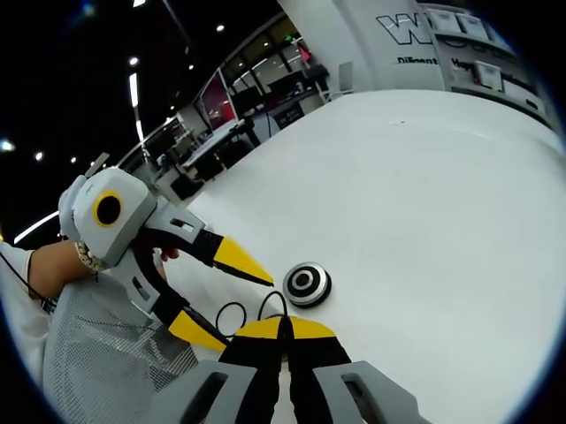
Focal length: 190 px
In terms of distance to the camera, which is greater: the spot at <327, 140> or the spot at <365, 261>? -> The spot at <327, 140>
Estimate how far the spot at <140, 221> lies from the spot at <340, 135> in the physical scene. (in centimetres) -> 44.4 centimeters
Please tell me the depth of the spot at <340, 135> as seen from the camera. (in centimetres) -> 40.9 centimeters
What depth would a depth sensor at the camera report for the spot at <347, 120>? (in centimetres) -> 48.3 centimeters
